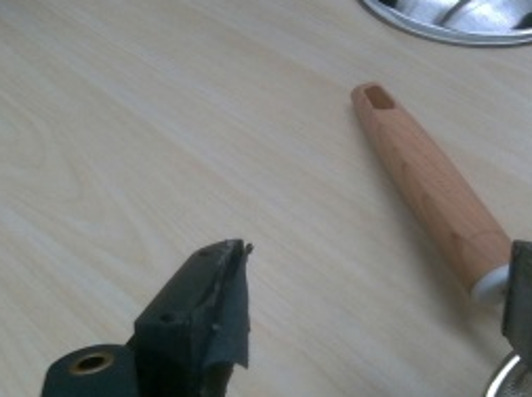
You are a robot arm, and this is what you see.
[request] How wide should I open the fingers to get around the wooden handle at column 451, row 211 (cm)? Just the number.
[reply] 2.2
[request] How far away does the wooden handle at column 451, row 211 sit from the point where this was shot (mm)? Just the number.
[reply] 155
